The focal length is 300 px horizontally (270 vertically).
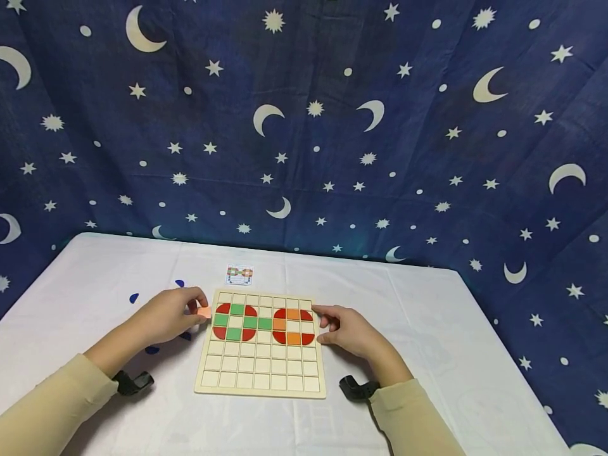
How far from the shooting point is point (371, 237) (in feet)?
2.679

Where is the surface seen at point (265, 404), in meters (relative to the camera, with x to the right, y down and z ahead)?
(-0.064, 0.324, 0.485)

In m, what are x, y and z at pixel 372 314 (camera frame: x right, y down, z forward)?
(0.151, 0.216, 0.677)

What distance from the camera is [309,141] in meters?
0.634

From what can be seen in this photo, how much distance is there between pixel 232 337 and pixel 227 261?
0.729ft

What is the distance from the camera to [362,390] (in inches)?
20.09

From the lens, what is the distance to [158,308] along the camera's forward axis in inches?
17.94

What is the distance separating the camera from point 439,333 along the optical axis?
667mm

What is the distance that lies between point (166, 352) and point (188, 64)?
56.5 centimetres

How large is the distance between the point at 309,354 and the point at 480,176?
1.873 ft

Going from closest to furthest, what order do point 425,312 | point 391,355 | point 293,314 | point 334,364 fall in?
1. point 391,355
2. point 334,364
3. point 293,314
4. point 425,312

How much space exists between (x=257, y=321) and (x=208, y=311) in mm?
101

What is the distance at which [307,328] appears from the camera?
0.606m

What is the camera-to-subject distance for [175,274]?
0.648 meters

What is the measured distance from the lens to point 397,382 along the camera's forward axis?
484 mm

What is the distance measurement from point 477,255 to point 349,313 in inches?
17.35

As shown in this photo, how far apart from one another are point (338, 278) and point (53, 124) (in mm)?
696

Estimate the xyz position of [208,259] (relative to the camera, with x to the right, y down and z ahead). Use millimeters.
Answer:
(-235, 86, 709)

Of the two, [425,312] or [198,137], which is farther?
[425,312]

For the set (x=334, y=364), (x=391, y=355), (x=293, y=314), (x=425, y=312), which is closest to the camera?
(x=391, y=355)

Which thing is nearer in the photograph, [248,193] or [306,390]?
[306,390]

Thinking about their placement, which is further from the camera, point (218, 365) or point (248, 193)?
point (248, 193)

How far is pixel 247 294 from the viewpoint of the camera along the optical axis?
64.2cm
